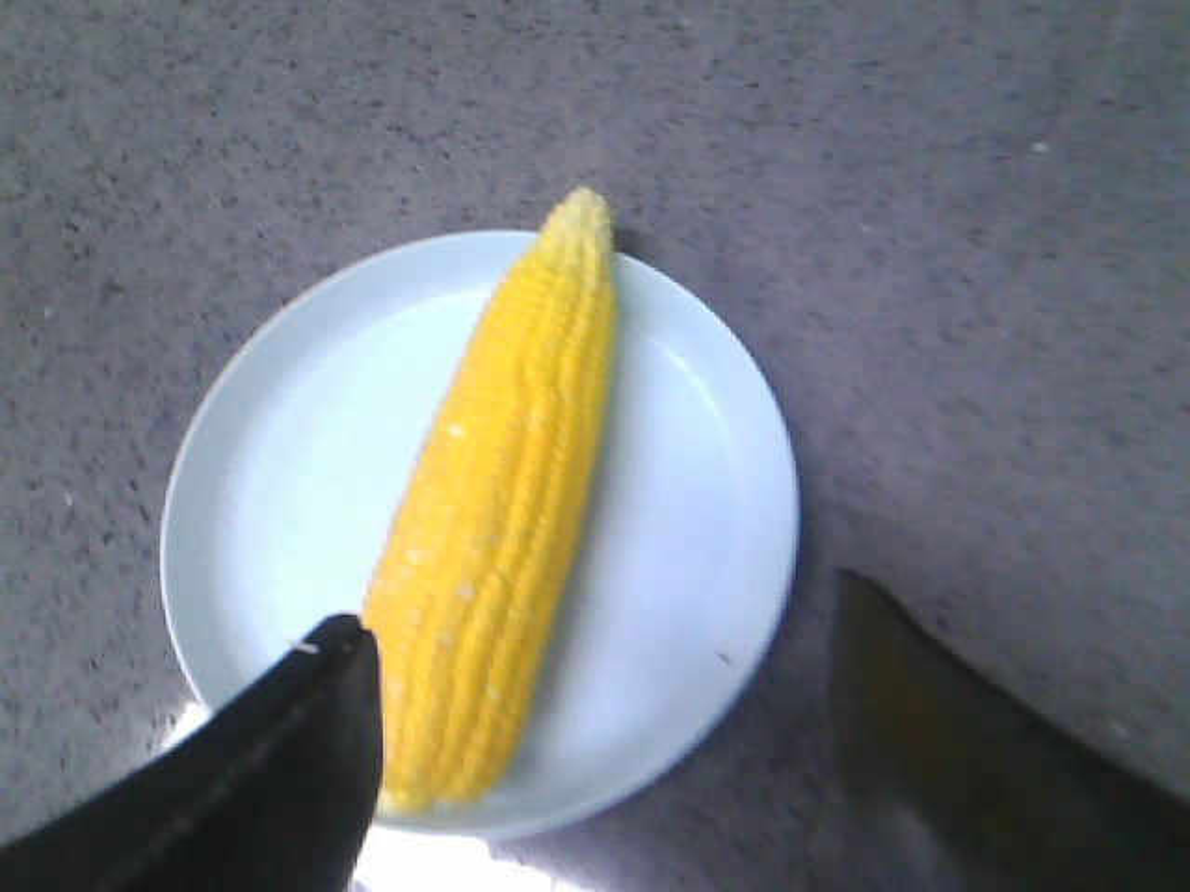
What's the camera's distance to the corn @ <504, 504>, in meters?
The depth is 0.235 meters.

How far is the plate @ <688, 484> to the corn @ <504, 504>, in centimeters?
My estimate is 6.7 centimeters.

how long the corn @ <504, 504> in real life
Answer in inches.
around 7.1 inches

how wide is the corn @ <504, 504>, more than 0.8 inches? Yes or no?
Yes.

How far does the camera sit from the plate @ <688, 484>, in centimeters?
Looks like 27.8 centimeters.

